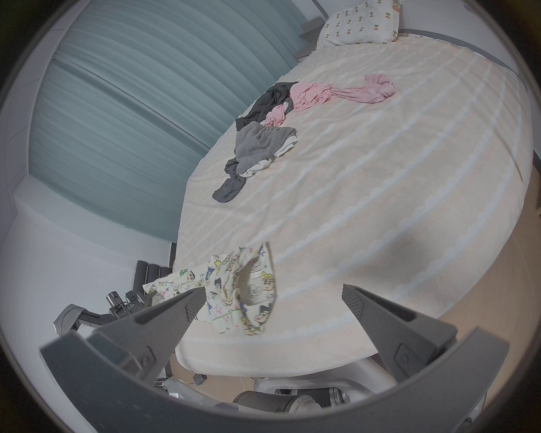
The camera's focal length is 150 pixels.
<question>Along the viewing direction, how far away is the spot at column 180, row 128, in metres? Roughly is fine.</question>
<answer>Estimated at 1.16 m.</answer>
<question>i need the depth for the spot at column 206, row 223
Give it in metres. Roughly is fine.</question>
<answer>The depth is 0.61 m.</answer>
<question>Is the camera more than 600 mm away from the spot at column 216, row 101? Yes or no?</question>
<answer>yes</answer>
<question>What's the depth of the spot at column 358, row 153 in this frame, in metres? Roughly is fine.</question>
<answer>Close to 0.27 m.</answer>
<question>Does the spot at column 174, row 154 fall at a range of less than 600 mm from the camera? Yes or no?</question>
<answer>no</answer>
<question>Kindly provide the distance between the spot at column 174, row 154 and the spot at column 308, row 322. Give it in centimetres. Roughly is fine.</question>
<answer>About 177 cm, straight-line.</answer>
